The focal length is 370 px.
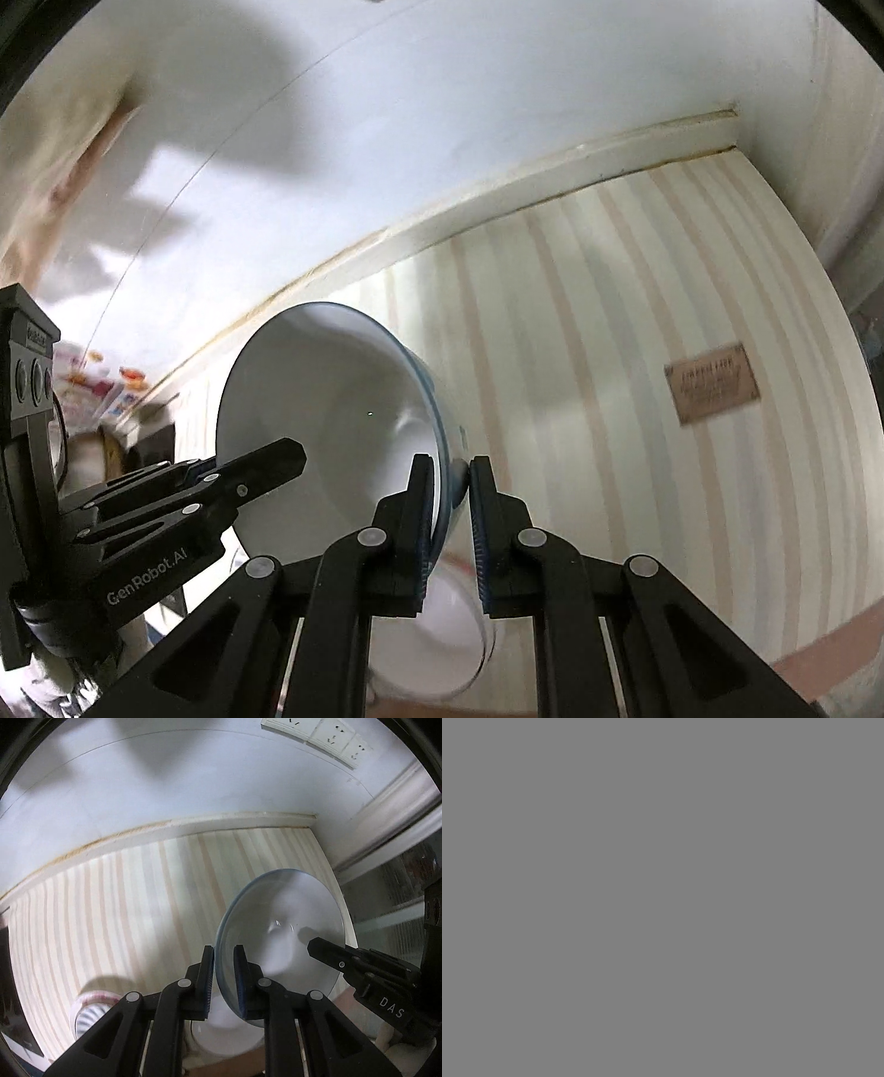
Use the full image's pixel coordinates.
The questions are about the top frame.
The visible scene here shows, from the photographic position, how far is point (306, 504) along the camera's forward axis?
0.16m

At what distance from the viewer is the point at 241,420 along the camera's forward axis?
15.1 centimetres

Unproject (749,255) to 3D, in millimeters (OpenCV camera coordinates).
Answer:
(271, -95, 234)

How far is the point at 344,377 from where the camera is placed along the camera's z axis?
6.74 inches

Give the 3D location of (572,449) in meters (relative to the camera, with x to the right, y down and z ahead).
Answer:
(0.101, 0.069, 0.270)

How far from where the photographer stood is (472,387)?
12.76 inches

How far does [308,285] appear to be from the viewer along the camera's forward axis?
1.372 feet

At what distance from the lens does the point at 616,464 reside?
0.25 m

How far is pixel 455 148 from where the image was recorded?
0.29m

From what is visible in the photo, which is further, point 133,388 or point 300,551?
point 133,388

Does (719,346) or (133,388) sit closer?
(719,346)

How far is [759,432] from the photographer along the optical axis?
0.659 ft

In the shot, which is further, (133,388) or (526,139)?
(133,388)

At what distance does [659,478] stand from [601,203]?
25.5 centimetres

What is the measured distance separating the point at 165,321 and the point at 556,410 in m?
0.53

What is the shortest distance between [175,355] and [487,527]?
649 mm

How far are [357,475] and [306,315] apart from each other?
82 millimetres

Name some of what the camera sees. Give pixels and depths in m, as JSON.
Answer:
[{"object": "brown label", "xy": [713, 380], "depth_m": 0.231}]
